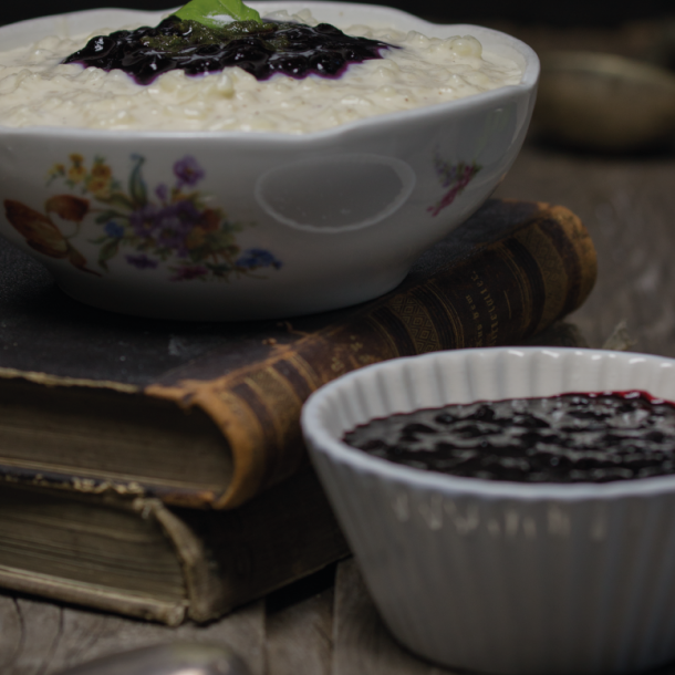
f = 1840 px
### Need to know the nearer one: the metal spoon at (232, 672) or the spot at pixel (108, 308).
metal spoon at (232, 672)

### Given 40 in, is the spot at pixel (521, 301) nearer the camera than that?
yes

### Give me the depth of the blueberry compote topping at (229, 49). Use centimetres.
46.3

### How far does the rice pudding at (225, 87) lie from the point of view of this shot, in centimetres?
44.3

